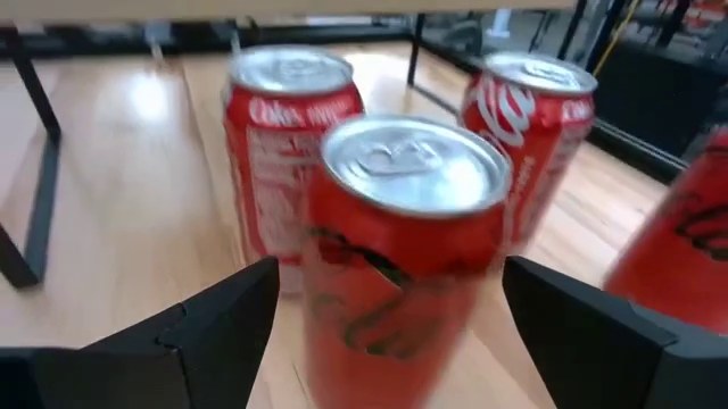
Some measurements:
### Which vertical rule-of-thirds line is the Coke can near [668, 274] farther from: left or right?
left

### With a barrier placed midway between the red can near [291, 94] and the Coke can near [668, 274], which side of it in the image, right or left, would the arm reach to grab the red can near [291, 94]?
left

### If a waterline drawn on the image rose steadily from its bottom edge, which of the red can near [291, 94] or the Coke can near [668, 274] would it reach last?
the red can

